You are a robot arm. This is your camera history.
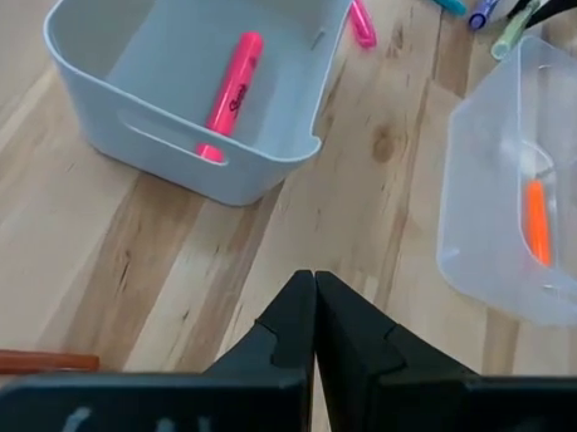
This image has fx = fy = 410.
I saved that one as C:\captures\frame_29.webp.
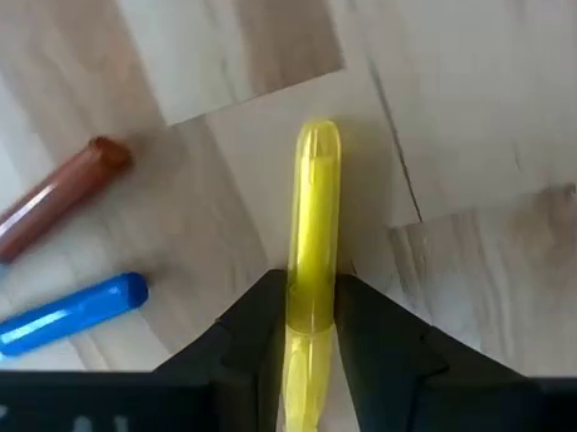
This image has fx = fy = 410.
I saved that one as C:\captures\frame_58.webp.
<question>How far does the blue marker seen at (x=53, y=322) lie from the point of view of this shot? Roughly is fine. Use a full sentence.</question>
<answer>Looking through the camera, the blue marker seen at (x=53, y=322) is about 4 in away.</answer>
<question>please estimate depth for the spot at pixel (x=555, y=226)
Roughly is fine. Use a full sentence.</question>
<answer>The distance from the camera to the spot at pixel (x=555, y=226) is 4 in.</answer>
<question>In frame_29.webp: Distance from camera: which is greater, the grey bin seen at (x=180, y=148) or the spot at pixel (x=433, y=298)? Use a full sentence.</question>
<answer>Between the spot at pixel (x=433, y=298) and the grey bin seen at (x=180, y=148), the one that lies farther from the camera is the spot at pixel (x=433, y=298).</answer>
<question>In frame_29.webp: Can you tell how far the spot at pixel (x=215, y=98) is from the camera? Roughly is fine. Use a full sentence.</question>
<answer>The camera sees the spot at pixel (x=215, y=98) at a depth of 11 in.</answer>
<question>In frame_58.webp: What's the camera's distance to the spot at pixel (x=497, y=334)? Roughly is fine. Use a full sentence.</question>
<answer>The range from the camera to the spot at pixel (x=497, y=334) is 4 in.</answer>
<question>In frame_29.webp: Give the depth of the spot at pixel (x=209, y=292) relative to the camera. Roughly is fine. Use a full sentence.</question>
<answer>The camera sees the spot at pixel (x=209, y=292) at a depth of 9 in.</answer>
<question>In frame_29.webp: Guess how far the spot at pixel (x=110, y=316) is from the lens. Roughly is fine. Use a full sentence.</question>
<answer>Relative to the camera, the spot at pixel (x=110, y=316) sits at a depth of 9 in.</answer>
